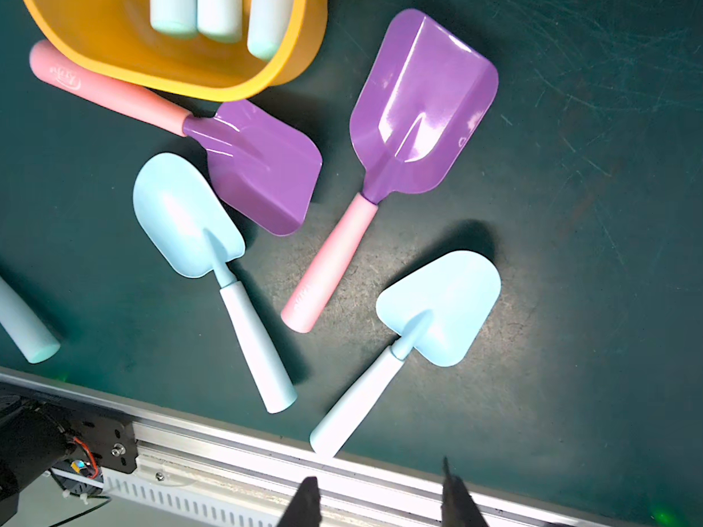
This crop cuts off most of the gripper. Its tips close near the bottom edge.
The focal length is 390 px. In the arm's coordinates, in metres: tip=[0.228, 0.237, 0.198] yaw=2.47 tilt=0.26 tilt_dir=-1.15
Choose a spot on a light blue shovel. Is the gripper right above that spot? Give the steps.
Light blue shovel: pixel (435, 307)
Spot straight below the gripper: (435, 277)
Offset right in the picture ≈ 0.000 m
Offset up in the picture ≈ -0.021 m
Picture right, in the arm's axes = (cos(yaw), sin(yaw)) = (cos(2.47), sin(2.47)) = (-0.783, 0.622)
Picture up, in the arm's axes = (-sin(yaw), cos(yaw)) = (-0.622, -0.783)
Move = offset right × picture right + offset up × picture up = 0.000 × (-0.783, 0.622) + (-0.021) × (-0.622, -0.783) = (0.013, 0.016) m
Target = tip + move = (0.228, 0.237) + (0.013, 0.016) = (0.241, 0.253) m
Distance to move = √(0.013² + 0.016²) = 0.021 m
Lined up (within 0.02 m)? 0.021 ≥ 0.02, so no
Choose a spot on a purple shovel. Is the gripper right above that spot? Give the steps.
Purple shovel: pixel (263, 156)
Spot straight below the gripper: (435, 277)
Offset right in the picture ≈ -0.119 m
Offset up in the picture ≈ 0.069 m
Picture right, in the arm's axes = (cos(yaw), sin(yaw)) = (cos(2.47), sin(2.47)) = (-0.783, 0.622)
Picture up, in the arm's axes = (-sin(yaw), cos(yaw)) = (-0.622, -0.783)
Move = offset right × picture right + offset up × picture up = -0.119 × (-0.783, 0.622) + 0.069 × (-0.622, -0.783) = (0.050, -0.128) m
Target = tip + move = (0.228, 0.237) + (0.050, -0.128) = (0.278, 0.109) m
Distance to move = √(0.050² + (-0.128)²) = 0.137 m
Lined up (within 0.02 m)? 0.137 ≥ 0.02, so no
